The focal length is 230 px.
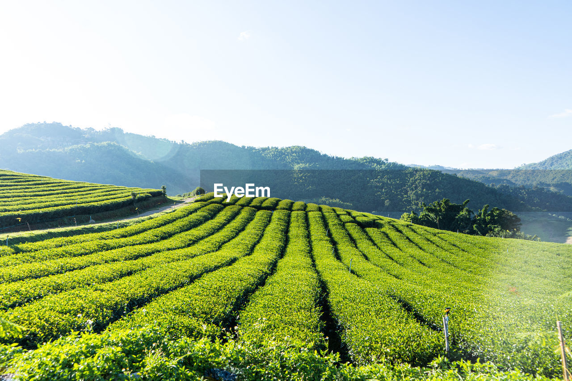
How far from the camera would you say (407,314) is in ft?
35.7

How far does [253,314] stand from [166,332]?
148 inches

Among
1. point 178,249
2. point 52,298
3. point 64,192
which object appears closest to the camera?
point 52,298

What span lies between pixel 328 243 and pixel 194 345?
23864 millimetres

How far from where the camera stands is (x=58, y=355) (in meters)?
4.85

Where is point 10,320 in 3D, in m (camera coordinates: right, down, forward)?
(-10.05, 4.74, 8.31)

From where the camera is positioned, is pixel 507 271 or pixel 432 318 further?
pixel 507 271

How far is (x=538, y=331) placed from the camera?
788 cm

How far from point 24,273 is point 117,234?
417 inches

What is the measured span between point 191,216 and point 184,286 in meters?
21.4

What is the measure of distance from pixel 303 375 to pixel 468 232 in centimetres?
6410

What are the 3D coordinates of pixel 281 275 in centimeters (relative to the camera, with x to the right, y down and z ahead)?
(-34, 610, 1630)

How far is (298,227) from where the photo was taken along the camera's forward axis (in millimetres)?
34812

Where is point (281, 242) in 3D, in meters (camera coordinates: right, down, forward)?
(-0.56, 6.21, 27.08)

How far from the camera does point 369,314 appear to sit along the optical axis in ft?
34.8

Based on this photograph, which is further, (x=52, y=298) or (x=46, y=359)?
(x=52, y=298)

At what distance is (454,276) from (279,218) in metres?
24.4

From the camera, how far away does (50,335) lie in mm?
8188

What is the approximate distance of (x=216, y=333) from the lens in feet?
27.9

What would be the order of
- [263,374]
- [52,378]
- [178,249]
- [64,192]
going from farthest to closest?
[64,192] > [178,249] > [263,374] > [52,378]

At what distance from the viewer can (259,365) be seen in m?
6.10

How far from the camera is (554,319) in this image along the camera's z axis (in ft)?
30.6

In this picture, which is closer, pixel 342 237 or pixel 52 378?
pixel 52 378
